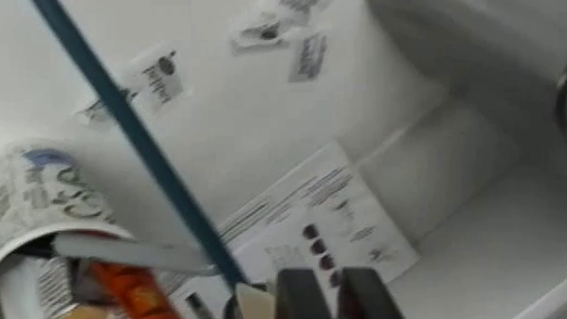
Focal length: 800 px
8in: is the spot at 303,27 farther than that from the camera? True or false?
True.
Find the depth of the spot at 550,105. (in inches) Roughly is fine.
14
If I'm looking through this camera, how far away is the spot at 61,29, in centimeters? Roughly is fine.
28
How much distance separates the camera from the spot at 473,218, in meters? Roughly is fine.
0.61
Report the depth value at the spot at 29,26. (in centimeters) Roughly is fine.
40
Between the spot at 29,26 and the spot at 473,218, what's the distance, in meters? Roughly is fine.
0.36
